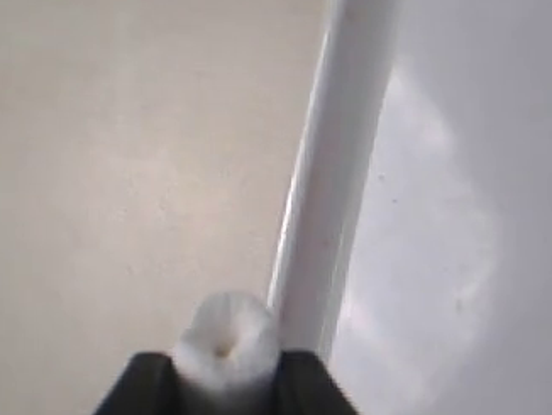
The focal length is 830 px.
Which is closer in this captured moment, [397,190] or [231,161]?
[397,190]

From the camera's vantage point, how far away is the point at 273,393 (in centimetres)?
11.0

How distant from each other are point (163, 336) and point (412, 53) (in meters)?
0.118

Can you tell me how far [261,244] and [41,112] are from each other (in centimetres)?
12.9

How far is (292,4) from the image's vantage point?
0.863ft

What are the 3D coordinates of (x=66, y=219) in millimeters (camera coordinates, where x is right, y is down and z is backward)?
(-78, 4, -309)

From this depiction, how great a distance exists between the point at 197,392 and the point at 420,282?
0.123 meters

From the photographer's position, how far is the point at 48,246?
312 mm

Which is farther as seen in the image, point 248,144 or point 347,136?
point 248,144

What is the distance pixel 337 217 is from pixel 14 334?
14.8 cm

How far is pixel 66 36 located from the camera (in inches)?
12.99

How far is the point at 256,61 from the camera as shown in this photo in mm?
268

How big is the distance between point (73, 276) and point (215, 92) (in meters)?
0.087

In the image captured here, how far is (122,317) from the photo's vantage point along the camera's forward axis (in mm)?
282

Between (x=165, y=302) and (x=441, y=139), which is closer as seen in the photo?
(x=441, y=139)

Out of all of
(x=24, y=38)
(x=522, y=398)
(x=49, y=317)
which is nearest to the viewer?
(x=522, y=398)

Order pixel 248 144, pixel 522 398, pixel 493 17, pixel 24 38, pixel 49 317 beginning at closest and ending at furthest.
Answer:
pixel 522 398 < pixel 493 17 < pixel 248 144 < pixel 49 317 < pixel 24 38

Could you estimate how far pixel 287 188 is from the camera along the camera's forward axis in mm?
251

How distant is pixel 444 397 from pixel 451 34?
9.5 centimetres

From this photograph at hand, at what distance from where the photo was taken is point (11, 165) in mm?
336

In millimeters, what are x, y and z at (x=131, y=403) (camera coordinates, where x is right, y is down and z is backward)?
(-17, 23, -97)

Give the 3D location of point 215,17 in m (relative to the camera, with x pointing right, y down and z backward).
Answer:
(-0.020, -0.065, -0.282)

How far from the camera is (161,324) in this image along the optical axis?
0.271m
